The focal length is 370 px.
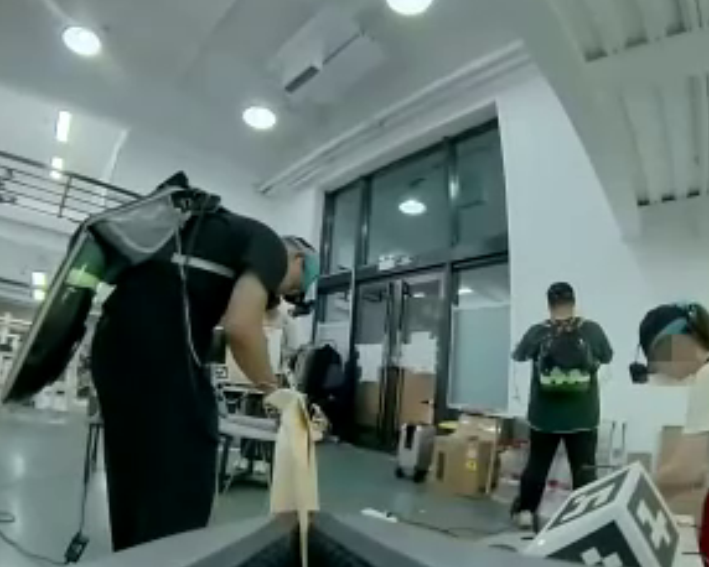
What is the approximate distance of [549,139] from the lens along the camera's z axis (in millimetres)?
3850

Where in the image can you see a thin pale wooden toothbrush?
(296, 441)

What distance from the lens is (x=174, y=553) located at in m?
0.065

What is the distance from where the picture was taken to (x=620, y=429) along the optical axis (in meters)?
2.559

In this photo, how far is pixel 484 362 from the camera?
413.2cm

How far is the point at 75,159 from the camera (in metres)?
5.410

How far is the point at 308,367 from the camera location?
5032mm

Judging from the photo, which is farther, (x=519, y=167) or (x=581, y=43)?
(x=519, y=167)

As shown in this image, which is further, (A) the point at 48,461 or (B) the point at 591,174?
(B) the point at 591,174

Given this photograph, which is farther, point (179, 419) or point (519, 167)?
point (519, 167)

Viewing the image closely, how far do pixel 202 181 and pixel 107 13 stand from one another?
314.5 centimetres

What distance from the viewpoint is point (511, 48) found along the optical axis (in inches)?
156.66

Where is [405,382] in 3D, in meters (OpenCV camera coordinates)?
(0.680, 1.277, 4.747)

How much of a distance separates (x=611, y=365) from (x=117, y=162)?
729.6 centimetres

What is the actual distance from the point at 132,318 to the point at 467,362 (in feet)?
13.235

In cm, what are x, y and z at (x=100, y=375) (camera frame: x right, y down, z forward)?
(-66.2, 23.2, 81.4)

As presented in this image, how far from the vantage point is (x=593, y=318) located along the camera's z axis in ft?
10.412

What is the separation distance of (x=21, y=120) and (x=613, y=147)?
7485 millimetres
